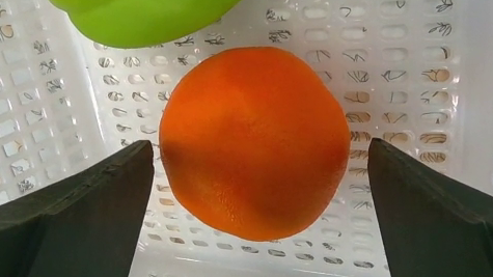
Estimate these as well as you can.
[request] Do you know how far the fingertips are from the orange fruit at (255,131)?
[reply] 1.8 centimeters.
